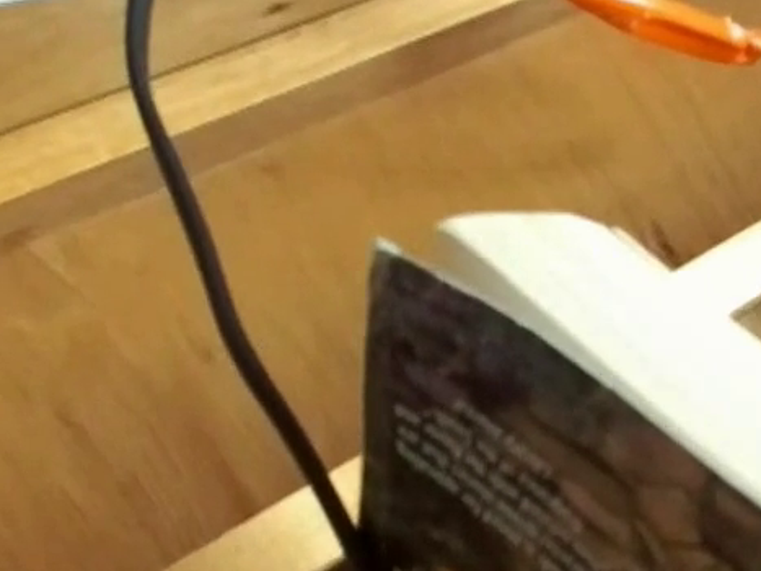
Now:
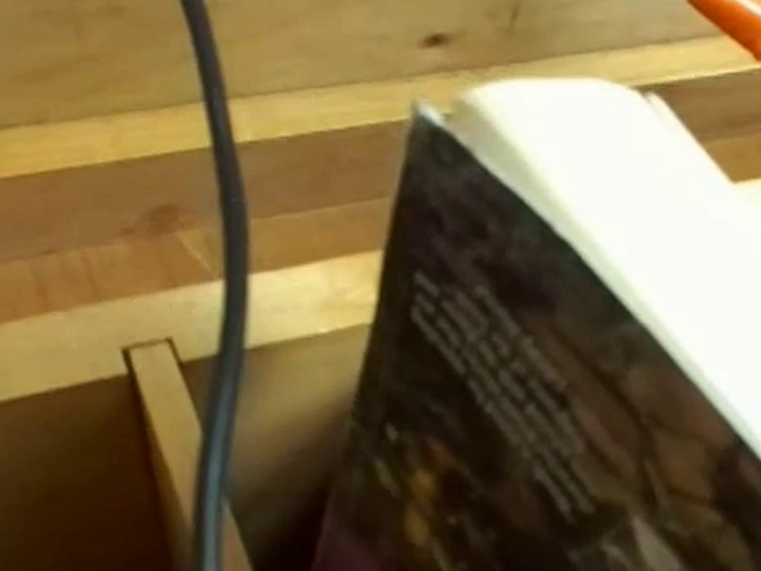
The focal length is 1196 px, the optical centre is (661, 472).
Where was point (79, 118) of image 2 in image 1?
out of view
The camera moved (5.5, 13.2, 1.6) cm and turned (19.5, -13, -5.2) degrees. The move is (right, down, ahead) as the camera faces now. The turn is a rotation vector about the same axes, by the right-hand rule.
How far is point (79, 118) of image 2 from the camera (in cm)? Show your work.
In image 1: out of view, so can't triangulate
Estimated depth ≈ 36.6 cm
